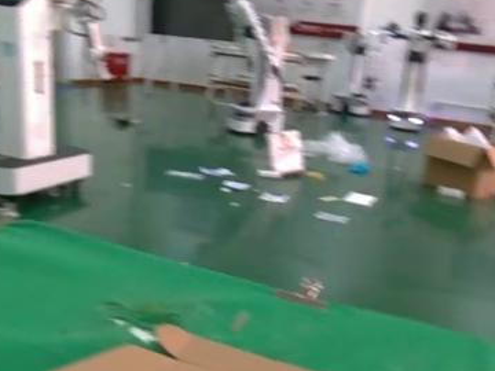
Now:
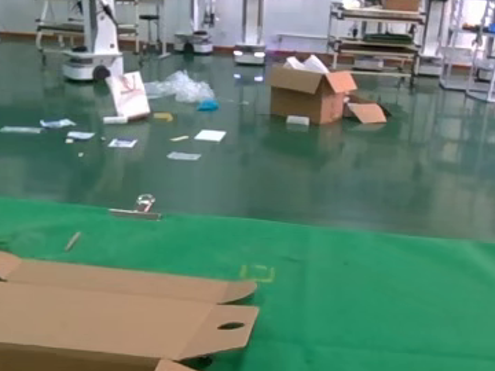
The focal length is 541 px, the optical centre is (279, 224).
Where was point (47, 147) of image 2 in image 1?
[203, 193]
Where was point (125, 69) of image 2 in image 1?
[285, 126]
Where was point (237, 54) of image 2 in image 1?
[392, 118]
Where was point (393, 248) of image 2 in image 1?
out of view
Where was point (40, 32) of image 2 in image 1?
[213, 86]
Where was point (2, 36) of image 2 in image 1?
[179, 87]
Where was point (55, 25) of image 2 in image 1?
[226, 80]
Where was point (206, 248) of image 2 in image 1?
[374, 351]
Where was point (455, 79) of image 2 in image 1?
out of view
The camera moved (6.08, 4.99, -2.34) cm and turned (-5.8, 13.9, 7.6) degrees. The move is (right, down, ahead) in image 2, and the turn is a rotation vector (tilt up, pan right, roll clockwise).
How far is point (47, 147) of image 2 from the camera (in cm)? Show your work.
Same point in image 1: (203, 193)
Lens distortion: small
Corrected for the turn = (203, 193) rotated by (5.8, -13.9, -7.6) degrees = (53, 154)
Shift in y = 154 - 147 = 7 px, too small to triangulate
Depth by eye ~ 328.6 cm
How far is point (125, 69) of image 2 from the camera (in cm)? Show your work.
Same point in image 1: (285, 126)
Lens distortion: small
Corrected for the turn = (285, 126) rotated by (5.8, -13.9, -7.6) degrees = (132, 73)
Shift in x = 132 - 125 = 7 px, too small to triangulate
Depth by eye ~ 511.3 cm
